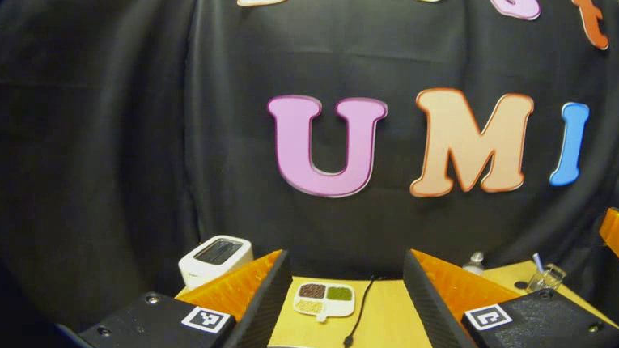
Q: Taking depth into account, what's the distance between point <337, 230> and point <345, 197>? Measure in cm. Roughly is fine. Answer in JSON.
A: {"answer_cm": 13}
Q: Estimate the distance that separates point <564, 82> and point <151, 61>. Measure in cm. Roughly is fine. Answer in JSON.
A: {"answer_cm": 117}
Q: Along the viewing direction, how far away is point <478, 143>? Measure in cm. Roughly is fine. Answer in JSON.
A: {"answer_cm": 56}
Q: Is it point <345, 197> or point <438, 63> that's farther from the camera? Answer in JSON.
A: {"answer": "point <345, 197>"}
Q: How far from the camera would you say point <151, 61> is? Measure in cm. Roughly is fine. Answer in JSON.
A: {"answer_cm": 55}
Q: Give the depth of point <564, 82> relative to the camera. Measure in cm. Roughly is fine. Answer in JSON.
A: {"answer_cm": 42}
